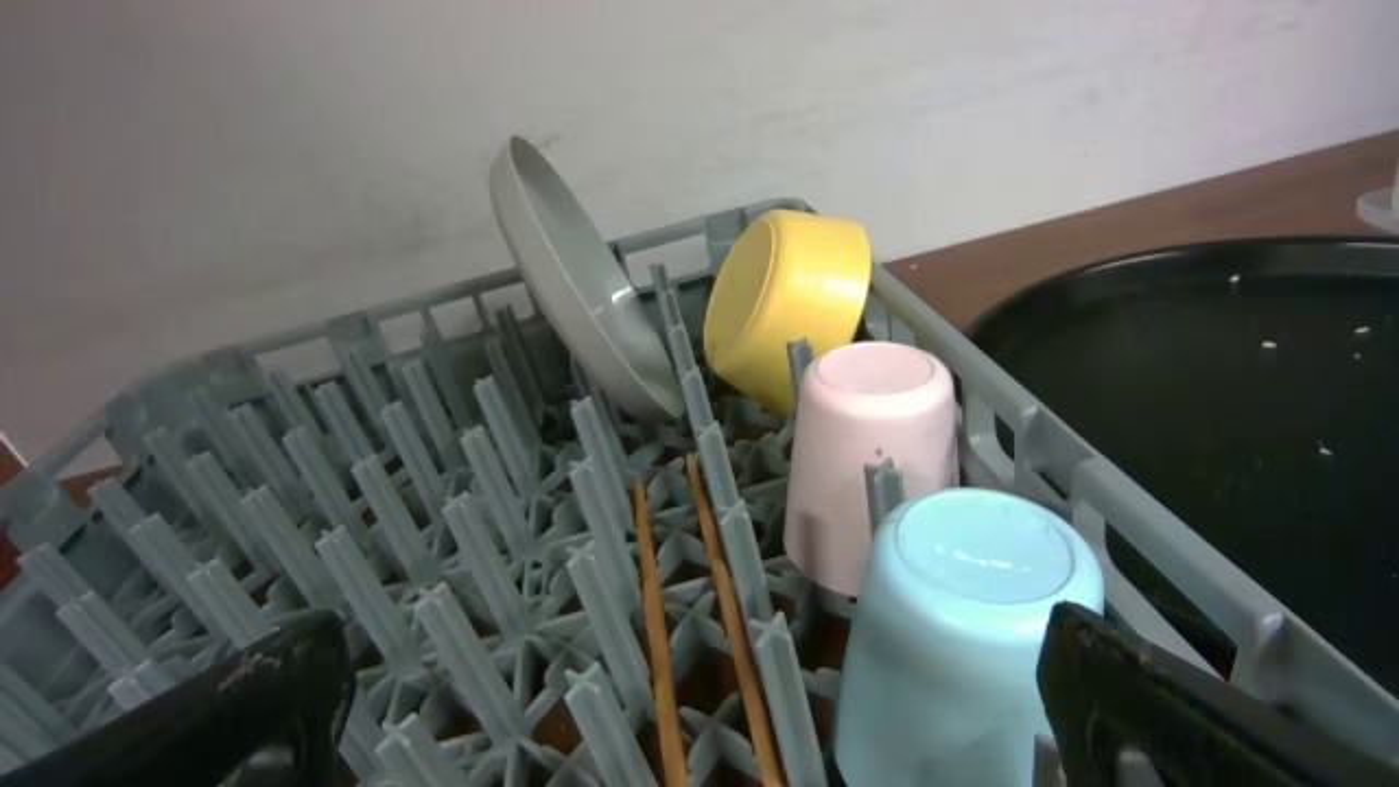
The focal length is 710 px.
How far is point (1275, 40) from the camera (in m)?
0.58
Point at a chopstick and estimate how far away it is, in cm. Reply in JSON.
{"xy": [659, 637], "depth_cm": 29.1}
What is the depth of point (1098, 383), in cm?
40.3
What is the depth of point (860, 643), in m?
0.20
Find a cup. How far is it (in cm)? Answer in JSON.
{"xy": [978, 558], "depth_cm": 18.1}
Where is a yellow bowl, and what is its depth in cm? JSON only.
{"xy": [794, 274], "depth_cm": 35.4}
